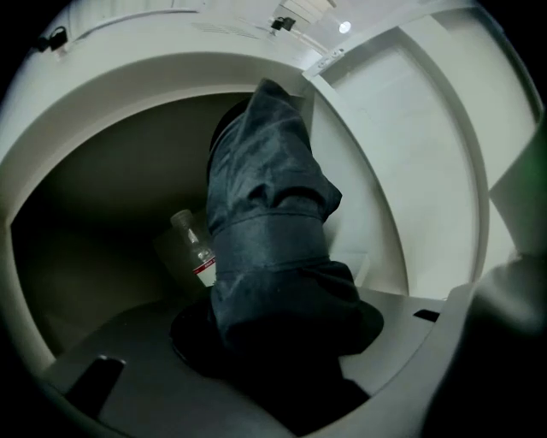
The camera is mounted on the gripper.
Operator: Depth reading at the surface at column 356, row 265?
Robot: about 13.6 centimeters
Operator: I want to know how far the bottle is from the camera. If it isn't there, say 'NOT_FOUND'.
Robot: about 18.1 centimeters
Operator: Estimate the camera's range to the surface at column 212, row 274.
Robot: about 17.6 centimeters
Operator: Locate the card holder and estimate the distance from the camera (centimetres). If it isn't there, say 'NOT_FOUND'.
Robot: NOT_FOUND
